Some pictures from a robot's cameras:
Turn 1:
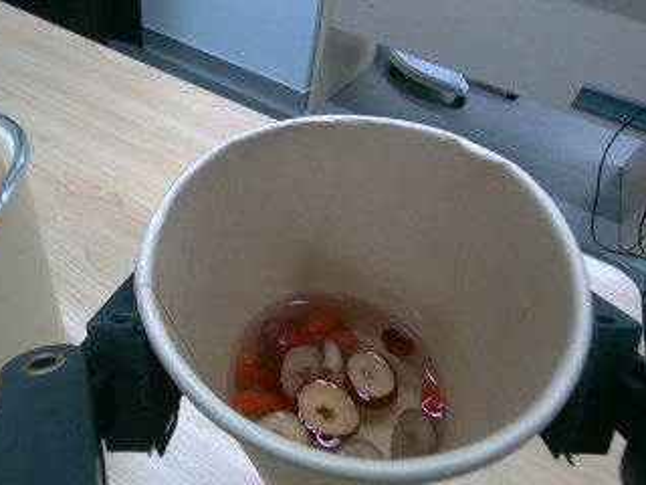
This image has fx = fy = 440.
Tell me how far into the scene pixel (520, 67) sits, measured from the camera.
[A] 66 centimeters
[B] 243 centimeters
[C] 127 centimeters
C
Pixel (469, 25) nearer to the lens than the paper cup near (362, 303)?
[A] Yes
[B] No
B
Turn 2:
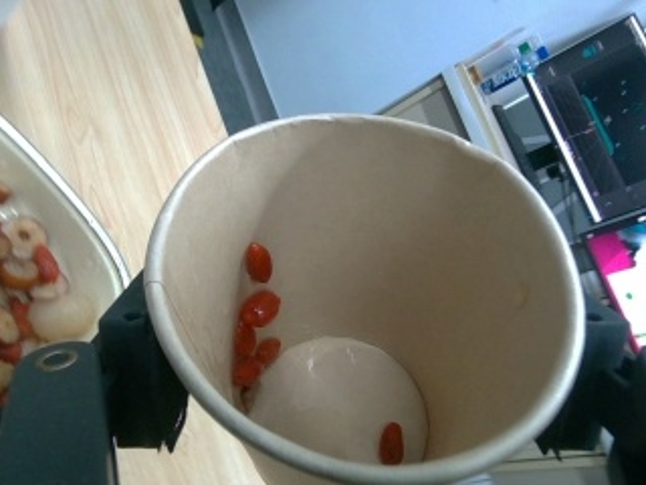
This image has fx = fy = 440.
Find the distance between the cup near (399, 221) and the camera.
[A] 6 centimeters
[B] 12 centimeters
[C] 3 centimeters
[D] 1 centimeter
B
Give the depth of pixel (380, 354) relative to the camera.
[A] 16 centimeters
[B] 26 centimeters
A
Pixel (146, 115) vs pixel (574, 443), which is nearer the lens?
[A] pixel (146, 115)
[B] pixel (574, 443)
B
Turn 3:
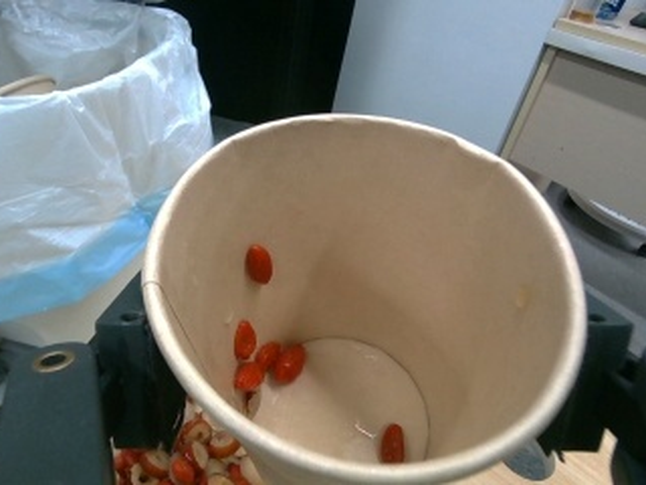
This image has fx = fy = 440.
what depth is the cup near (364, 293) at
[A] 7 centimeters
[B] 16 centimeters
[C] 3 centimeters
B
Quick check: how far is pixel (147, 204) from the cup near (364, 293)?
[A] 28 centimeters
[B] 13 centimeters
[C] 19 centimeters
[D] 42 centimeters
C
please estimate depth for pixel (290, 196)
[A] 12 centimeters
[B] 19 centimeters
A
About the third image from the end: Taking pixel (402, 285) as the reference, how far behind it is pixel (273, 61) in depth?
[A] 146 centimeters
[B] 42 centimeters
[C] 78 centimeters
A
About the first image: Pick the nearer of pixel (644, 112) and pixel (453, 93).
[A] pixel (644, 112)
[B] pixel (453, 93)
A
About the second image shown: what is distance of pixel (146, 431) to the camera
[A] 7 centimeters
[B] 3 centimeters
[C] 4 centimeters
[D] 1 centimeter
A
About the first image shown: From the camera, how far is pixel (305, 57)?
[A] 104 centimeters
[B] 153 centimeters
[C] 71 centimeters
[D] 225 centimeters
B
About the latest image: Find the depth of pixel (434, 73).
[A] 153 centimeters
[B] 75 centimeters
A
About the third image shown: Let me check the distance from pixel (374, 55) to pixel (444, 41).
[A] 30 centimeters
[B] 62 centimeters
A
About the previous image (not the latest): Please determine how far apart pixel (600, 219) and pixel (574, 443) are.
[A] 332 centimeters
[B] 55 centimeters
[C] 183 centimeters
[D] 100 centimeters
C
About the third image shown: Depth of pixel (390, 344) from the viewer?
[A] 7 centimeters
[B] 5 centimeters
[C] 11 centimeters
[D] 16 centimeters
D
